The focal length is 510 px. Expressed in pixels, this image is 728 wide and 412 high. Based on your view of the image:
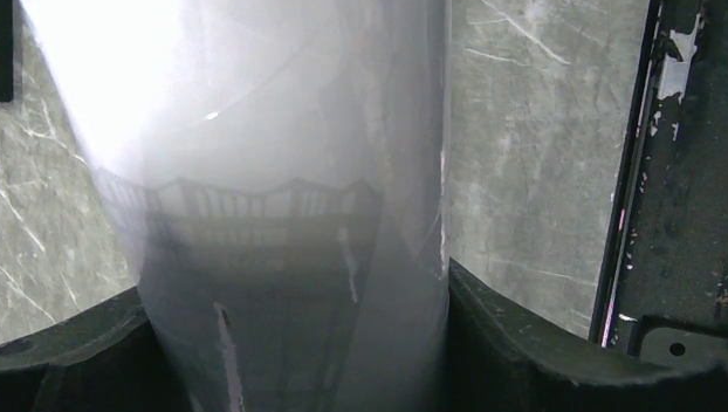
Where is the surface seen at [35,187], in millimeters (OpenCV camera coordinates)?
(-240, -13, 358)

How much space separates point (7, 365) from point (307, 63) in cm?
5.4

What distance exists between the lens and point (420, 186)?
7.9cm

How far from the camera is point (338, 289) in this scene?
3.03 inches

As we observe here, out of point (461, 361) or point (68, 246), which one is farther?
point (68, 246)

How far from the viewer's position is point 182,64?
0.060m

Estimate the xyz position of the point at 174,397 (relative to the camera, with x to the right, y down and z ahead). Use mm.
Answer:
(-40, 41, 106)

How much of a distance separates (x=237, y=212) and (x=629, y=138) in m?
0.225

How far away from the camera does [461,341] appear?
0.106m

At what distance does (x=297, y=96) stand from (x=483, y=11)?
21.7 cm

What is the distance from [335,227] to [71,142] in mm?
340

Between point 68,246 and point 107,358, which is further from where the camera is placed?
point 68,246

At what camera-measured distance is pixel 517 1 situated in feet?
0.810

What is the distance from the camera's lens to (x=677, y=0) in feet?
0.744

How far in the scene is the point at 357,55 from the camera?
0.064 metres

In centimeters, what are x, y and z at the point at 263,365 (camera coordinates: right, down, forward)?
(-1.6, 2.6, 8.3)

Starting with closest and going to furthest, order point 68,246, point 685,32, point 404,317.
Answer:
point 404,317 → point 685,32 → point 68,246

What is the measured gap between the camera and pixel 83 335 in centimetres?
8.2

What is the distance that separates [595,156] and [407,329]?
194mm

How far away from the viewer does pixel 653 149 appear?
0.778 feet

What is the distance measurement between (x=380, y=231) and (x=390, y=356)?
2.5cm

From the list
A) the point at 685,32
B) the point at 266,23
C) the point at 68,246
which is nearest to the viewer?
the point at 266,23

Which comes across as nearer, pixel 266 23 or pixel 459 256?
pixel 266 23
